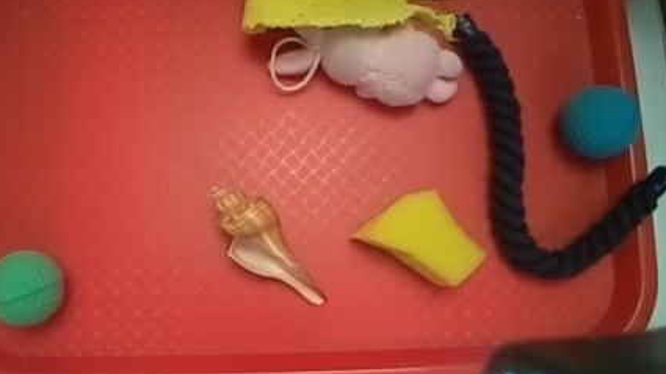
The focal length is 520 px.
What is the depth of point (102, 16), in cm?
30.5
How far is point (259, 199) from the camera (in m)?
0.27
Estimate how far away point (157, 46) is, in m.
0.30
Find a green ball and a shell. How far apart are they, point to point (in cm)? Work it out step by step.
Green ball: pixel (27, 290), depth ≈ 26.0 cm
Shell: pixel (265, 243), depth ≈ 27.3 cm
Difference in the image plane ≈ 12.4 cm
Depth difference = 27.3 − 26.0 = 1.3 cm
Distance = √(difference in the image plane² + depth difference²) = √(12.4² + 1.3²) = 12.5 cm
